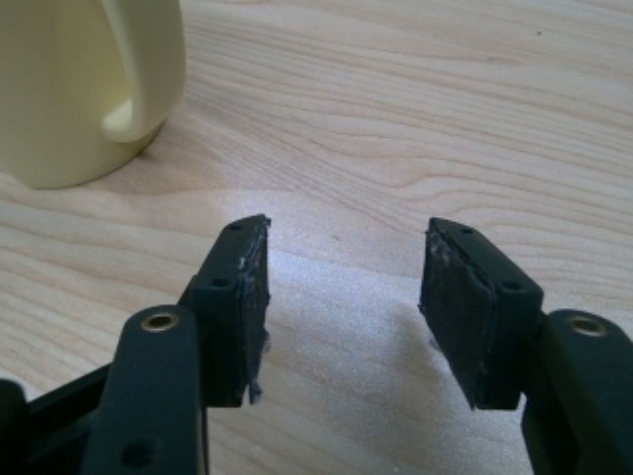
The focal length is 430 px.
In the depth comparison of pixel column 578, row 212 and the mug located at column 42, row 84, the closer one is the mug located at column 42, row 84.
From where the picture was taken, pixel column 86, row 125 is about thirteen centimetres away.
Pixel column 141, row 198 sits fourteen centimetres from the camera.
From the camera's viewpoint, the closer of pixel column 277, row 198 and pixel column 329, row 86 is pixel column 277, row 198.
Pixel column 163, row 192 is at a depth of fourteen centimetres.
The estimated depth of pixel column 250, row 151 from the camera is fifteen centimetres.
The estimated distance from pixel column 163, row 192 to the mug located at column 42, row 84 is five centimetres.
